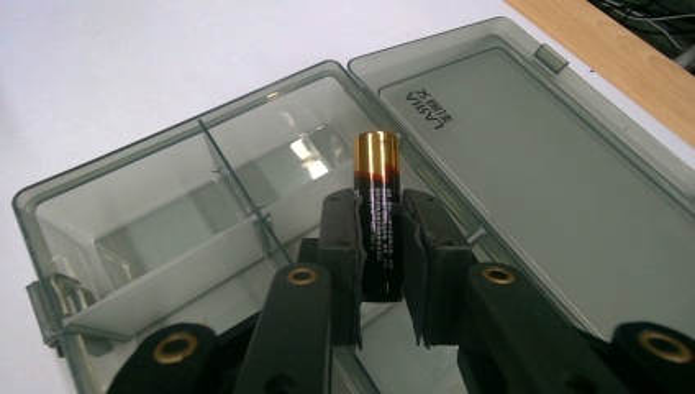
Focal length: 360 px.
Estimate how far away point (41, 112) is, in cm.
18.1
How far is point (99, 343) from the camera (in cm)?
11.7
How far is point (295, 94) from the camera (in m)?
0.159
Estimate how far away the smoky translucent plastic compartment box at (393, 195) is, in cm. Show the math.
True span ≈ 30.4 cm
Edge pixels: (24, 231), (686, 168)
Span in pixels = √((686 − 24)² + (231 − 168)²) = 665 px
Depth = focal length × true span ÷ span in pixels = 360 × 30.4 ÷ 665 = 16.5 cm
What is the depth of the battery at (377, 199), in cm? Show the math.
True span ≈ 4.5 cm
Edge pixels: (375, 131), (380, 300)
Span in pixels = √((380 − 375)² + (300 − 131)²) = 169 px
Depth = focal length × true span ÷ span in pixels = 360 × 4.5 ÷ 169 = 9.6 cm
